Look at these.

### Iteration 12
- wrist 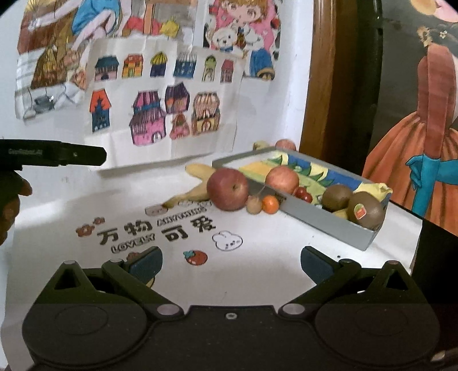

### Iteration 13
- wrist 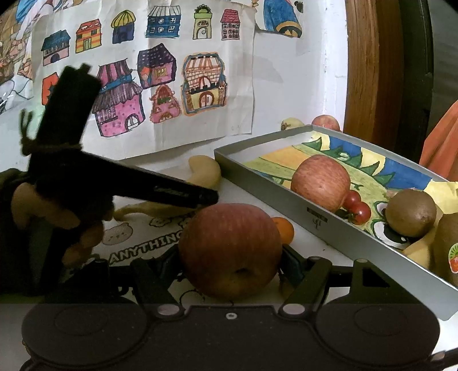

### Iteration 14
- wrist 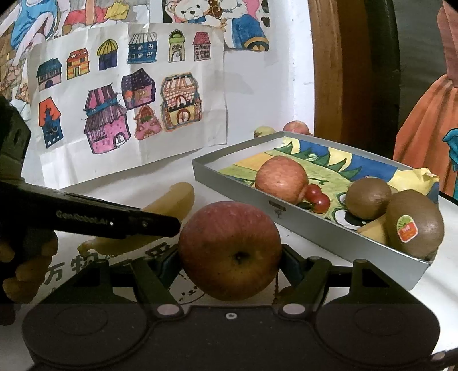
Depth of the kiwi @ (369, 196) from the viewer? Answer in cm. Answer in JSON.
{"answer_cm": 19.7}
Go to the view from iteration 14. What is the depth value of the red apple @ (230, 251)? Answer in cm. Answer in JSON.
{"answer_cm": 10.7}
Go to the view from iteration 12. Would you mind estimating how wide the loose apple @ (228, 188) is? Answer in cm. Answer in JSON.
{"answer_cm": 6.6}
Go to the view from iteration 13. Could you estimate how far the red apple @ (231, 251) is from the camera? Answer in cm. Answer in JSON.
{"answer_cm": 10.5}
